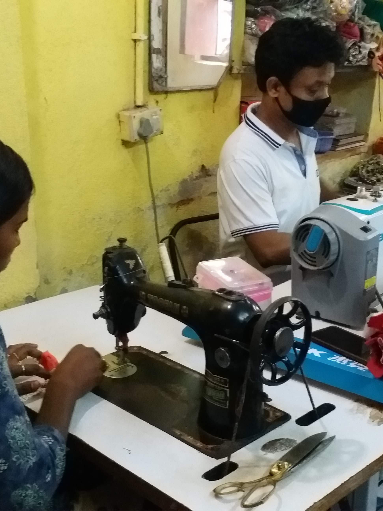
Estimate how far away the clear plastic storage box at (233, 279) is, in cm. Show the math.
Opposite edges: (197, 265), (272, 290)
Real size across the view ≈ 18.1 cm
Apparent size = √((272 - 197)² + (290 - 265)²) = 79 px
Focal length ≈ 660 px
Distance = focal length × real size / apparent size = 660 × 18.1 / 79 = 151.2 cm
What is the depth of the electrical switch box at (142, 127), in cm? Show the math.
Opposite edges: (119, 124), (162, 124)
Real size across the view ≈ 12.8 cm
Apparent size = 162 - 119 = 43 px
Distance = focal length × real size / apparent size = 660 × 12.8 / 43 = 196.5 cm
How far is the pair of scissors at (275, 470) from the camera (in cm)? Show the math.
Opposite edges: (220, 496), (333, 435)
Real size across the view ≈ 19.1 cm
Apparent size = √((333 - 220)² + (496 - 435)²) = 128 px
Distance = focal length × real size / apparent size = 660 × 19.1 / 128 = 98.5 cm
